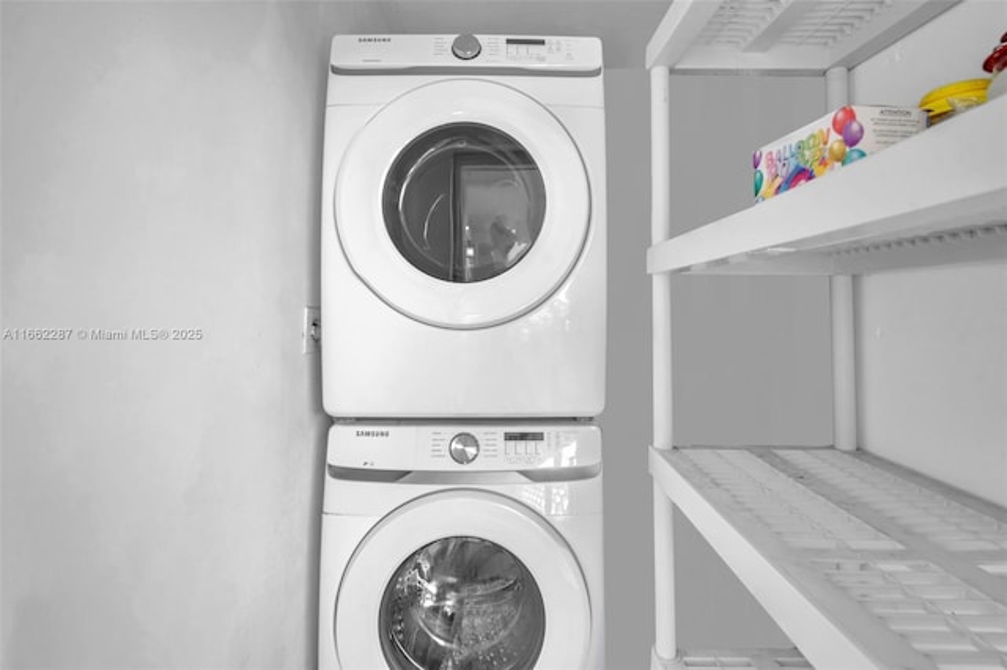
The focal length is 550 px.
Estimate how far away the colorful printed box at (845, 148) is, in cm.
61.6
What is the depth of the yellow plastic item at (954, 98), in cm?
61.3
